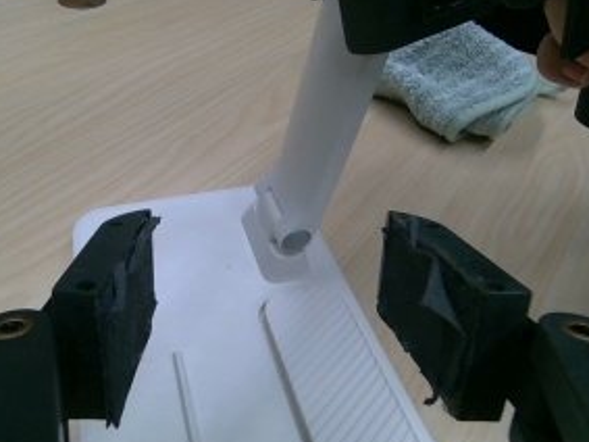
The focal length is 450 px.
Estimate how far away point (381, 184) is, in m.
0.291
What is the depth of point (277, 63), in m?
0.399
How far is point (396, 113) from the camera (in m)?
0.355
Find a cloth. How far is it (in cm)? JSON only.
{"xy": [465, 82], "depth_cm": 33.0}
